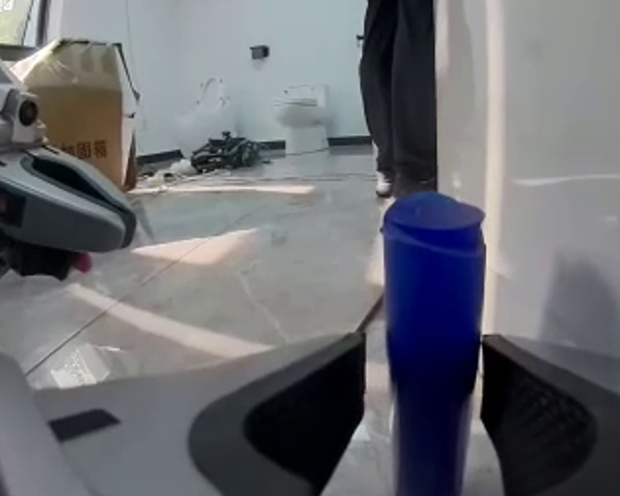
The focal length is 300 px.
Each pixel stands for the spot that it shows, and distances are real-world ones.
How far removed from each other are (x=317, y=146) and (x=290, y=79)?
2.855 feet

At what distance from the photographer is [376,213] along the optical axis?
0.66 meters

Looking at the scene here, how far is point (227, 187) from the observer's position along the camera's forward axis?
4.037 feet

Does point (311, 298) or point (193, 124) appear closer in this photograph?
point (311, 298)

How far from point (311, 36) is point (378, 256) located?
9.770 feet

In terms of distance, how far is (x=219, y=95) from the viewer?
285.7cm

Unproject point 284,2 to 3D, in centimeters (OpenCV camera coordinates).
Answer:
(-44.6, -241.3, 253.2)

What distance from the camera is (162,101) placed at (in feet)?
10.14

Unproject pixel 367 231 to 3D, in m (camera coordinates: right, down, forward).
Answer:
(0.107, -0.030, 0.569)

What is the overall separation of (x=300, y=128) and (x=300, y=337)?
92.76 inches

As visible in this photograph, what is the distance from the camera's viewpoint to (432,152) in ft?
1.84

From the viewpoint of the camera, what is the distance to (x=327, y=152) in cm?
231.8

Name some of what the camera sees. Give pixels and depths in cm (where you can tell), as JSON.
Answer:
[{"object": "cardboard box", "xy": [77, 111]}, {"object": "bottle", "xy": [430, 355], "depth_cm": 8.3}]

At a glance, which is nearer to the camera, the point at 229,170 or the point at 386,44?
the point at 386,44

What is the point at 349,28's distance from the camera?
7.995 ft

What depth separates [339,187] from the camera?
98.6cm

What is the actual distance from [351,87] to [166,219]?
2.44 meters

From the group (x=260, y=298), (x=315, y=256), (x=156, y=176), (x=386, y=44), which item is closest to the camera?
(x=260, y=298)
